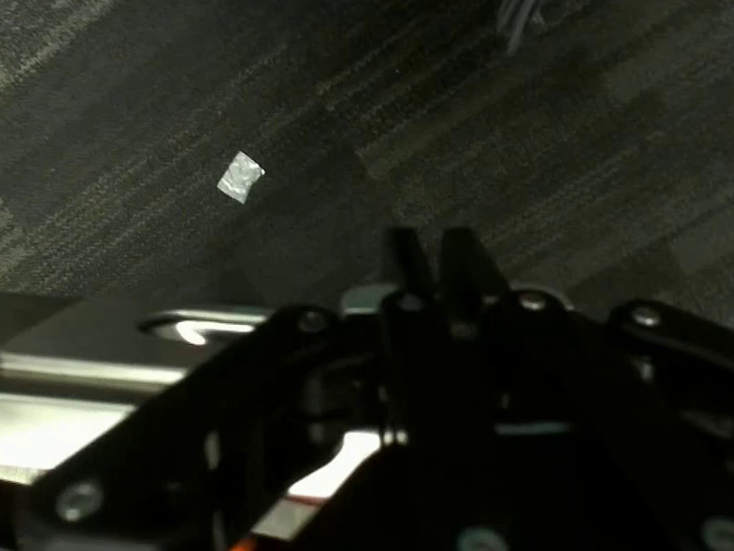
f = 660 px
[request] what is distance of the spot at <327, 233> to the camera
A. 2.170 metres B. 1.088 metres C. 1.537 metres D. 3.065 metres
[reply] B
[request] Along the viewing direction, how far away is the spot at <116, 158>?
A. 1.096 metres B. 1.593 metres C. 0.753 metres
[reply] A
[request] How far away from the viewer does the spot at <185, 193> sit?
A. 1.997 metres B. 1.097 metres
[reply] B
[request] How far is the spot at <267, 112> from where the picture was taken?
A. 0.172 metres B. 1.052 metres C. 0.575 metres D. 0.314 metres
[reply] B
[request] What's the camera depth reading for the spot at <399, 148>?
A. 1.044 metres B. 0.607 metres
[reply] A
[request] Given 0.8 metres, is the spot at <16, 18> nearer the camera than that?
A. No B. Yes
[reply] A
[request] What is the depth value of the spot at <671, 83>?
A. 0.977 metres B. 1.766 metres
[reply] A
